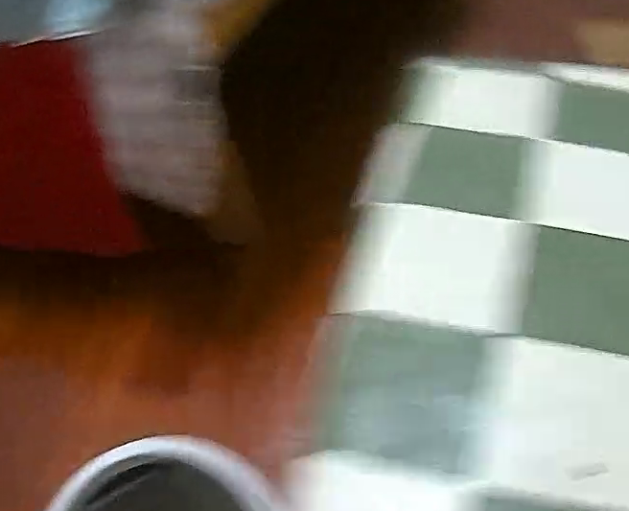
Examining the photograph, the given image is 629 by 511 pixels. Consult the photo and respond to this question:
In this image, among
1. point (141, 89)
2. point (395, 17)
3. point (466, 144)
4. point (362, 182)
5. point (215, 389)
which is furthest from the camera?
point (395, 17)

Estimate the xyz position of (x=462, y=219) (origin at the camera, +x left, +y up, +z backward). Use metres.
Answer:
(-0.080, 0.021, -0.318)

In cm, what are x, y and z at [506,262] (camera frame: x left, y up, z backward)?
(-9.8, -0.2, -29.3)

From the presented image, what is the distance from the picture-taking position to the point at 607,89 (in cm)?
37.5

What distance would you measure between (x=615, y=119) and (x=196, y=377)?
66.0cm

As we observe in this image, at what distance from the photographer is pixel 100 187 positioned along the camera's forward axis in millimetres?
816

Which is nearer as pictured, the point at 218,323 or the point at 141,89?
the point at 141,89

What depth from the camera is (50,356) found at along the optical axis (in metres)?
0.94

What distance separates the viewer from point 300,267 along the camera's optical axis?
912mm

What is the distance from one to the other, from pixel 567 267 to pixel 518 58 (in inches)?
41.18

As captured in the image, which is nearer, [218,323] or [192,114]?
[192,114]

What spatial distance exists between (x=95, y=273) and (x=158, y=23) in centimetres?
54.2

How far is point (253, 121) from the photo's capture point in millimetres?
1203

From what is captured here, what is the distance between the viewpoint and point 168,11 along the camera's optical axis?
62.6cm

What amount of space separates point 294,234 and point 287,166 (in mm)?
178

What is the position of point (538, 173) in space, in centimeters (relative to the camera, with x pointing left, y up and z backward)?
(-12.9, 5.3, -33.1)

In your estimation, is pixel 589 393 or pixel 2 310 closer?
pixel 589 393

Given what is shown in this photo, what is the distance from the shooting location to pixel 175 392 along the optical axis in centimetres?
82.5

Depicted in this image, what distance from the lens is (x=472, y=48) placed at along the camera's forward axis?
1235mm

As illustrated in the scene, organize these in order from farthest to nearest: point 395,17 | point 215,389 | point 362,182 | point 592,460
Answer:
point 395,17 → point 362,182 → point 215,389 → point 592,460

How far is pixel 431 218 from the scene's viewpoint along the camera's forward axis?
0.32 m

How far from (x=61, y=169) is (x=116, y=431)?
38.9 centimetres

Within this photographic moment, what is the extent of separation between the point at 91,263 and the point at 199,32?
55.8 centimetres
